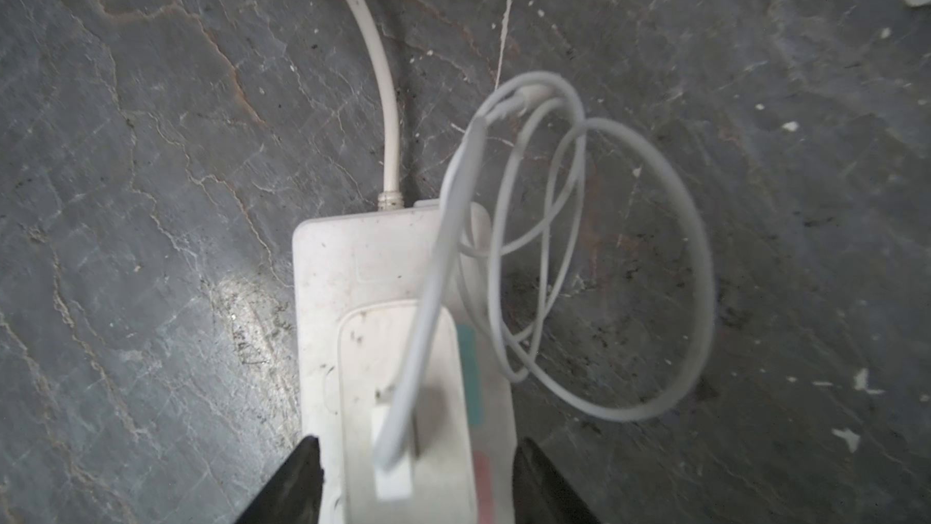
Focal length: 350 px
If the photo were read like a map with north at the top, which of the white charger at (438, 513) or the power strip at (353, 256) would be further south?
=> the white charger
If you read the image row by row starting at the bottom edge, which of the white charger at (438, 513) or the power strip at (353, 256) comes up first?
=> the white charger
